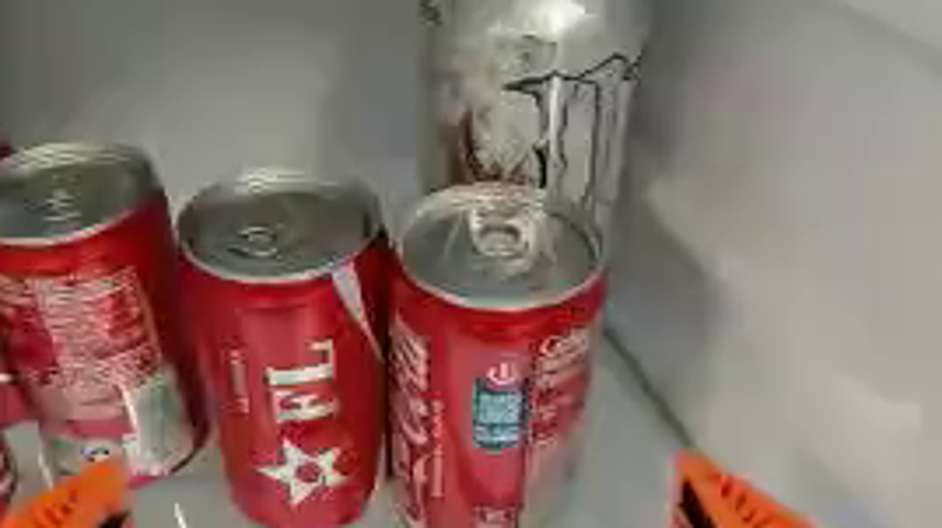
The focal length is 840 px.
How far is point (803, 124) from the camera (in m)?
0.207
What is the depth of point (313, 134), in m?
0.421
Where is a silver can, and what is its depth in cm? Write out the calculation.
Pixel: (534, 78)
Edges: (424, 47), (635, 82)
Apparent size = √((635 − 424)² + (82 − 47)²) = 214 px
True size ≈ 6.0 cm
Distance from the camera = focal length × true size ÷ apparent size = 840 × 6.0 ÷ 214 = 23.6 cm
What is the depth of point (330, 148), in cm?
42.7
